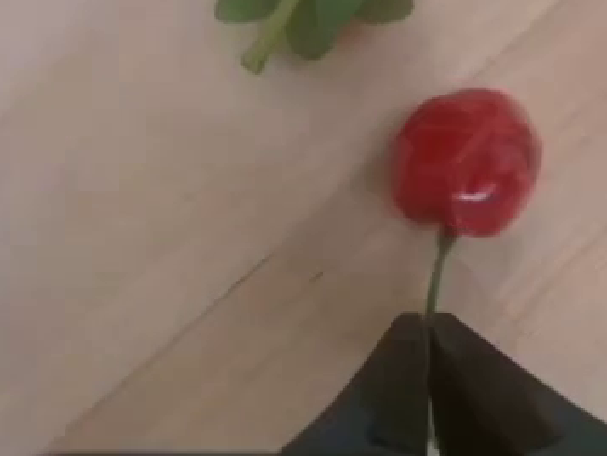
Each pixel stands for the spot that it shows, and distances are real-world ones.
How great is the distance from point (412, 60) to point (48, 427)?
9.1 cm

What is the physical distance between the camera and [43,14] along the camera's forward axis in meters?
0.09

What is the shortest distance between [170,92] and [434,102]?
0.04m

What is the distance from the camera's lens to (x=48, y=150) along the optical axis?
94 mm

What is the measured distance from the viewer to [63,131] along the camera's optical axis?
0.310 feet

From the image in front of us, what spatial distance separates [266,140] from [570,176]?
0.06 m

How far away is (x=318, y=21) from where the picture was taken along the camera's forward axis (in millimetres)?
88

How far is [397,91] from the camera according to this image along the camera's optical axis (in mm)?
99

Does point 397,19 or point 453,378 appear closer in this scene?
point 453,378

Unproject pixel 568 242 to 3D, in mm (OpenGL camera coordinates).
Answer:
(53, -3, -105)

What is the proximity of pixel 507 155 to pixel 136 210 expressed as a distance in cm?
6.3

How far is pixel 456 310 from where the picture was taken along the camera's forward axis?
10.3cm

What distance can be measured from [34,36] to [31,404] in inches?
2.39

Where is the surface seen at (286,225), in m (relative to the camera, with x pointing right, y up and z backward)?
(-0.003, 0.000, -0.099)

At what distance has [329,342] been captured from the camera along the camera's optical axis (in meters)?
0.10

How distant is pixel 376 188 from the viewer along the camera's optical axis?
10.0 centimetres

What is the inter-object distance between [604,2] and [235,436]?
0.11m

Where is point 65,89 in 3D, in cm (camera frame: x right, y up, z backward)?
(-3.8, 2.2, -9.4)

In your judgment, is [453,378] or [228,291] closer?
[453,378]

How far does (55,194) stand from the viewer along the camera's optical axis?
0.10 meters

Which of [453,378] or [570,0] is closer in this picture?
[453,378]
